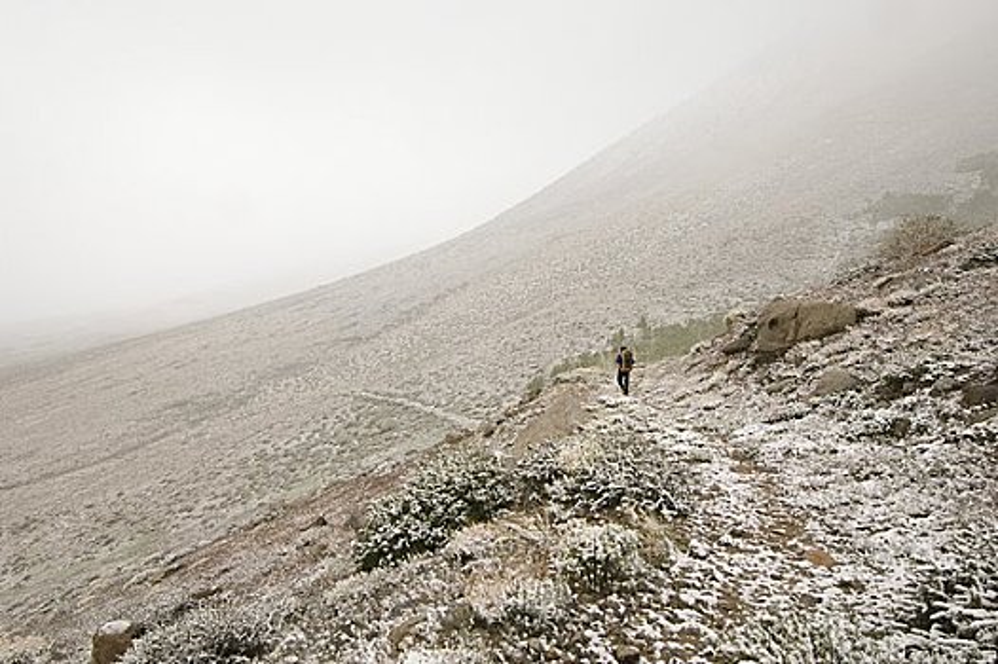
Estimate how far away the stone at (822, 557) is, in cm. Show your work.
Edges: (804, 555), (835, 560)
Real size ≈ 36.1 cm
Size in pixels = √((835 − 804)² + (560 − 555)²) = 31 px
Focal length ≈ 630 px
Distance from the camera = focal length × real size ÷ size in pixels = 630 × 36.1 ÷ 31 = 733.6 cm
